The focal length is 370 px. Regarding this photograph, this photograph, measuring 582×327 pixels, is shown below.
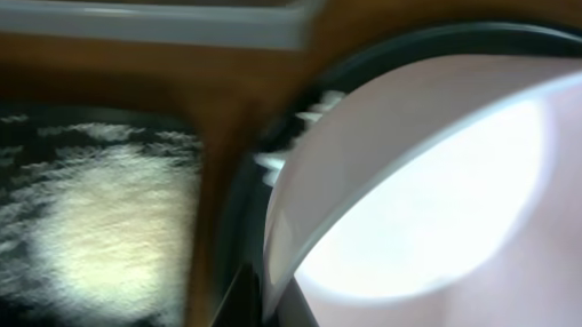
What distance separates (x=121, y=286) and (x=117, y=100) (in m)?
0.149

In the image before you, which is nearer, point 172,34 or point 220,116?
point 172,34

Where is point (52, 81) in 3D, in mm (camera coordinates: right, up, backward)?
(-199, 68, -294)

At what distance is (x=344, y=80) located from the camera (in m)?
0.269

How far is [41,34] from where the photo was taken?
0.293 meters

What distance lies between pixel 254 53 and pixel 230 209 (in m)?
0.121

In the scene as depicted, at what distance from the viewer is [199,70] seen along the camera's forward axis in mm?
287

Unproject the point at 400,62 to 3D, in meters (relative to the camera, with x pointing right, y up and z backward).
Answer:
(0.078, 0.073, -0.269)

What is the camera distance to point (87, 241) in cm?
28.9

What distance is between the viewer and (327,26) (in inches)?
11.05

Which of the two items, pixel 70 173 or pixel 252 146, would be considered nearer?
pixel 252 146

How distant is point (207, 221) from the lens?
0.286 m

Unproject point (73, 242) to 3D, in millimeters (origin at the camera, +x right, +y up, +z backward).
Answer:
(-175, -64, -290)

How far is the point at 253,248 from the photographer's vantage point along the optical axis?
0.281 meters

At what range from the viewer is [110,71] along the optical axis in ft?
0.955

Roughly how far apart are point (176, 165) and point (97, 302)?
0.128 metres

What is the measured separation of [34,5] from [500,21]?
29.2 cm

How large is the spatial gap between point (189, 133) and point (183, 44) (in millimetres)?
72

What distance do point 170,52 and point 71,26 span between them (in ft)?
0.235

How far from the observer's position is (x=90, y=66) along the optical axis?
292mm

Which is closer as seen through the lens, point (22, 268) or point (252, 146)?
point (252, 146)
